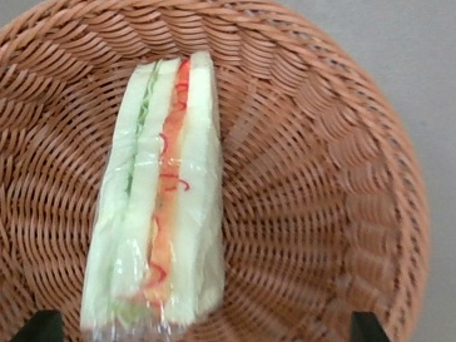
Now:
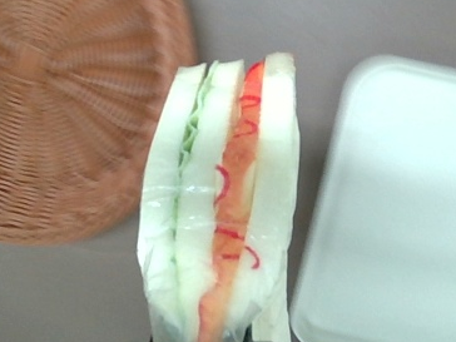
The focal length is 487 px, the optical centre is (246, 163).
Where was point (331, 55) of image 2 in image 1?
out of view
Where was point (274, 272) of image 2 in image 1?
moved
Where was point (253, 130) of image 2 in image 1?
moved
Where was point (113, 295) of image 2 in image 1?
out of view
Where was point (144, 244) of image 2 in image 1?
moved
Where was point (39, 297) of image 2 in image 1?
out of view
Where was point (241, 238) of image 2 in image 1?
moved
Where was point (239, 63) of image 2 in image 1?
moved
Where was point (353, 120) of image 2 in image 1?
out of view
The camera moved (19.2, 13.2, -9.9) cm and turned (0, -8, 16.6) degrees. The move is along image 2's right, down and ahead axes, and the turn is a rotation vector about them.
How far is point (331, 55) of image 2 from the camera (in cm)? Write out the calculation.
In image 1: out of view, so can't triangulate
Depth by eye: about 39.9 cm
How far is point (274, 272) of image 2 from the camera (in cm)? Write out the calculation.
In image 1: it moved, so can't triangulate
Depth by eye: about 13.5 cm
